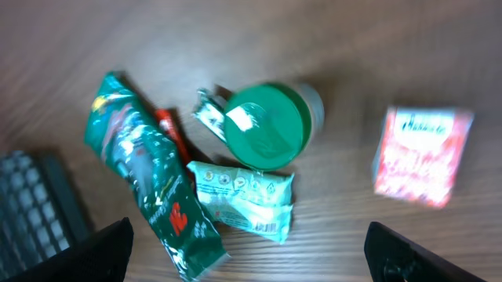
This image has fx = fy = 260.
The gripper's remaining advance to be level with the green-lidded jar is 10.3 cm.
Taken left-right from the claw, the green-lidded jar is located 1.8 cm right.
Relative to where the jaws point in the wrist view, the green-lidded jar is 1.4 cm up.
